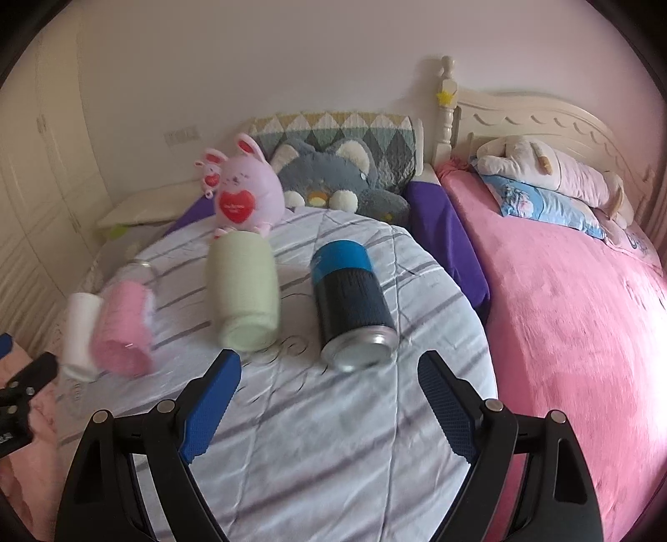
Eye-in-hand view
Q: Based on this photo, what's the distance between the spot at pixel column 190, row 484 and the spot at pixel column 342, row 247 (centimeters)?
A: 23.1 cm
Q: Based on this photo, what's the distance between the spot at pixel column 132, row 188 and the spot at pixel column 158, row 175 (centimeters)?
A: 32.2 cm
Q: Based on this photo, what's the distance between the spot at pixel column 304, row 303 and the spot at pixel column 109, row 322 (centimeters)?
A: 21.6 cm
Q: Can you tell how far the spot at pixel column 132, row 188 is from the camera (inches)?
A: 53.4 in
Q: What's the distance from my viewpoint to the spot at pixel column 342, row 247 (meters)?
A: 0.251 m
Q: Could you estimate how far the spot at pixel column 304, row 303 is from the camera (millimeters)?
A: 281 mm
